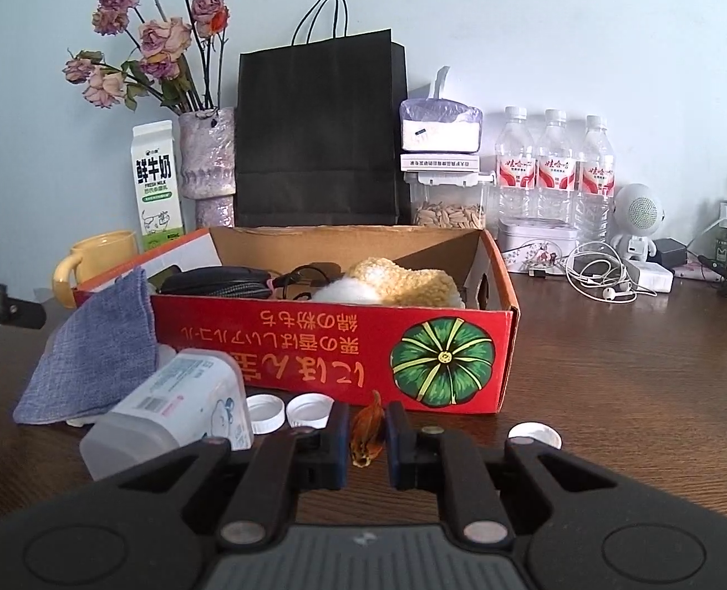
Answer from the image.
the red cardboard box at x=333, y=342 distance from viewpoint ... 237 mm
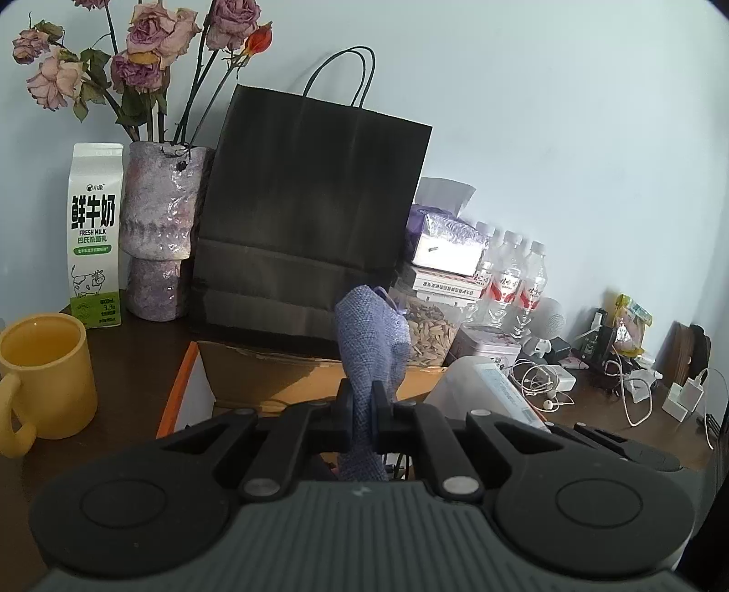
the lavender burlap pouch at x=372, y=346 distance from viewpoint ... 150 mm
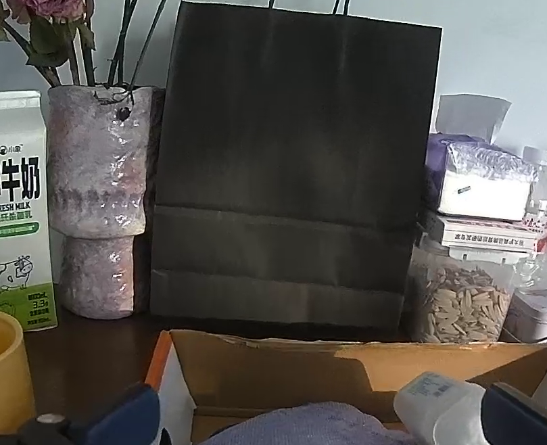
the black paper bag at x=291, y=171 distance from viewpoint ... 475 mm
